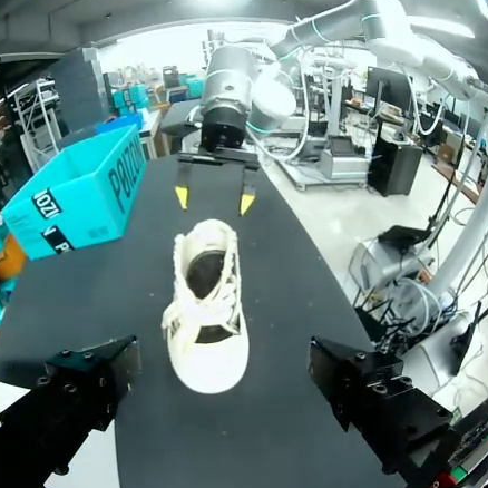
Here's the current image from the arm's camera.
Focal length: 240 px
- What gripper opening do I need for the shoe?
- 88 millimetres
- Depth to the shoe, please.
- 243 millimetres
